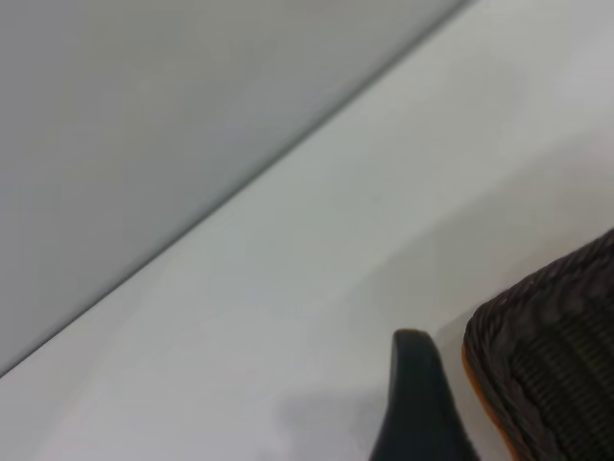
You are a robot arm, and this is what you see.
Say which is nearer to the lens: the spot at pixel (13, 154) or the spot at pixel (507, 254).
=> spot at pixel (13, 154)
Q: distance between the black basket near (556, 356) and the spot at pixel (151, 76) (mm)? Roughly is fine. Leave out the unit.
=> 382
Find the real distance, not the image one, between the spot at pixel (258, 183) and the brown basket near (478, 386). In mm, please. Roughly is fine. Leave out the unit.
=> 314
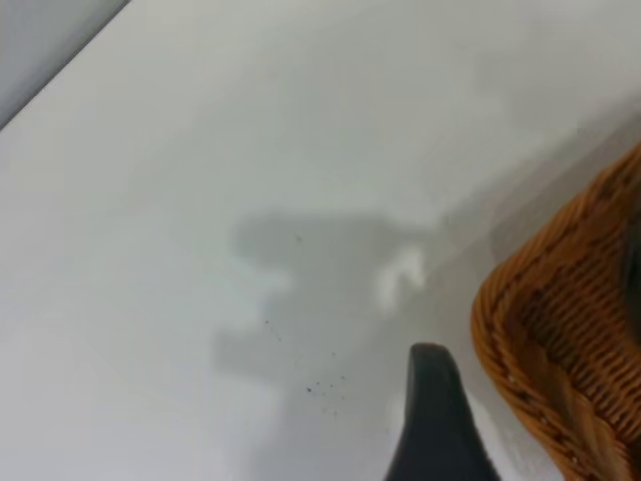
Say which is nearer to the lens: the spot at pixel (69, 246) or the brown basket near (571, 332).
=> brown basket near (571, 332)
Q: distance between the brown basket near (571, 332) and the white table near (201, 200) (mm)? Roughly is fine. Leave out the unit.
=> 233
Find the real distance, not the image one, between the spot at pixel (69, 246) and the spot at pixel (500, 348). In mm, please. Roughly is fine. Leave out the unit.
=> 274
